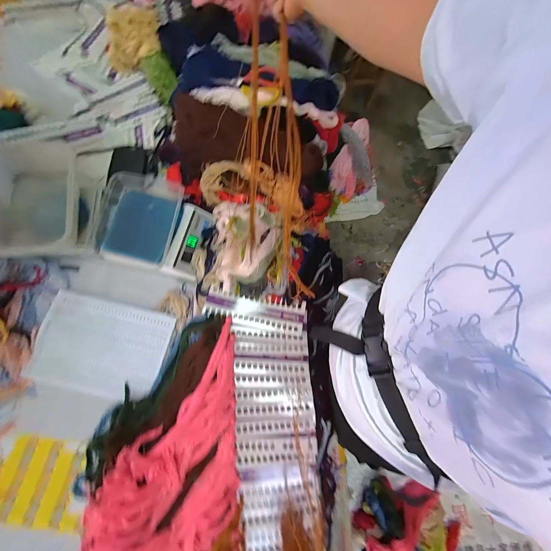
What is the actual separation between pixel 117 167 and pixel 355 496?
1532 millimetres

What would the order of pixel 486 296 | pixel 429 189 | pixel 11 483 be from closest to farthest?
1. pixel 486 296
2. pixel 11 483
3. pixel 429 189

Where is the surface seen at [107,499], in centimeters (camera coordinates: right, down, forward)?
(-32.0, 42.8, 49.4)

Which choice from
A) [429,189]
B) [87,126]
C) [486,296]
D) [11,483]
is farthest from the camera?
[429,189]

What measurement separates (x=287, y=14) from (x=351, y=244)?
44.71 inches

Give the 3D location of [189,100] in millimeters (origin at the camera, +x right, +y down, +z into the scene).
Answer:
(-222, -453, 671)

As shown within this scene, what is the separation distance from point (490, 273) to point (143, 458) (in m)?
0.66

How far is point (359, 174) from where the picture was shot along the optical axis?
147.7cm

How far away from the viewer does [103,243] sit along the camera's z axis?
63.7cm

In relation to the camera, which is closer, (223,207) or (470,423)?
(470,423)

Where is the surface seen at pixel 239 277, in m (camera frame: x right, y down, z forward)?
(-0.091, 0.006, 0.650)

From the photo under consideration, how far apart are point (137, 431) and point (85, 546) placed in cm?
20.4

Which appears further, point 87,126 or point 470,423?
point 87,126

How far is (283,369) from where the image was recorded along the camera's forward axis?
23.26 inches

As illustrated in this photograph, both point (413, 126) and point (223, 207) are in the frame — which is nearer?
point (223, 207)

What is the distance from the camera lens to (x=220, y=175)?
0.69m

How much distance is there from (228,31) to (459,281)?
942 mm

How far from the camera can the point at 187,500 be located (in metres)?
0.52

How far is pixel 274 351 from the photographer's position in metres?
0.59

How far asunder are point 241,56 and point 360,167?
953 millimetres

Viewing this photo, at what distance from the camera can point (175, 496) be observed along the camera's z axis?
1.666ft

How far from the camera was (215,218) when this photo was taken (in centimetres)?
70.8

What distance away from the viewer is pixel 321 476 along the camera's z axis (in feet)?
1.96
